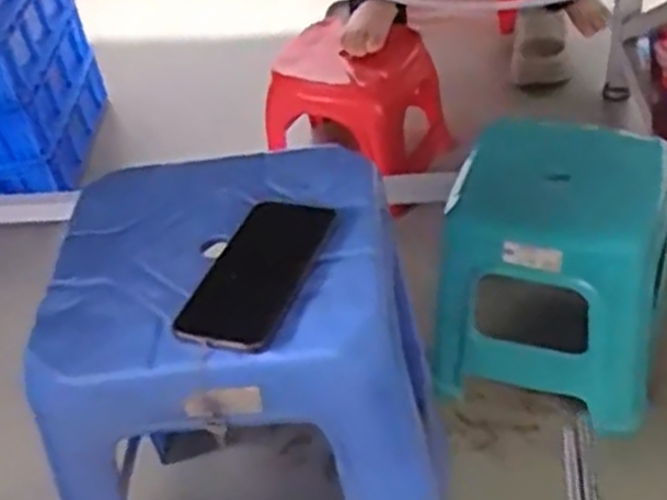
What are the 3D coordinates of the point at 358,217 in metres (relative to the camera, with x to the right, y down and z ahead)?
(0.022, -0.028, 0.741)

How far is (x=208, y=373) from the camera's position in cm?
63.8

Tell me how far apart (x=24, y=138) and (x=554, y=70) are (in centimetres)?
94.5

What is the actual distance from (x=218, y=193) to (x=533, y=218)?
35.7 cm

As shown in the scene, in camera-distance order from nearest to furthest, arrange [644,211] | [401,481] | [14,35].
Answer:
1. [401,481]
2. [644,211]
3. [14,35]

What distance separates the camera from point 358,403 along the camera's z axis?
0.65 m

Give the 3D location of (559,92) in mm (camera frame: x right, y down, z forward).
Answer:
(432, -301, 1644)

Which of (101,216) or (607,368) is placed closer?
(101,216)

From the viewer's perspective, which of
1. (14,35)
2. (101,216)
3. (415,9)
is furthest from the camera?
(415,9)

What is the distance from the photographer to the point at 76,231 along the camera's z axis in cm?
78.4

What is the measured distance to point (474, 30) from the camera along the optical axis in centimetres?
169.0

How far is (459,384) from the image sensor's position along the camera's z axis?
1.10m

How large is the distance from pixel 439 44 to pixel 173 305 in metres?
1.16

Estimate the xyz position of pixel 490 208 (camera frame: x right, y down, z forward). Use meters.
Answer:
(0.180, -0.048, 0.985)

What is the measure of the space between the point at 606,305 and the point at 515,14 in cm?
89.6

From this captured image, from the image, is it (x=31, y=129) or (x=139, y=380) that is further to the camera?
(x=31, y=129)

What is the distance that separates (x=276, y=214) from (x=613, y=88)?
1.10 metres

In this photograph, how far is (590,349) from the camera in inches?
38.65

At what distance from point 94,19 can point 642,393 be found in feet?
4.13

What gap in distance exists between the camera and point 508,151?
3.295 ft

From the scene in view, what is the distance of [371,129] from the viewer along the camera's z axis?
1.35 meters

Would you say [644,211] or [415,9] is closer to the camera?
[644,211]

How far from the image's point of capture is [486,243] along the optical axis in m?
0.97
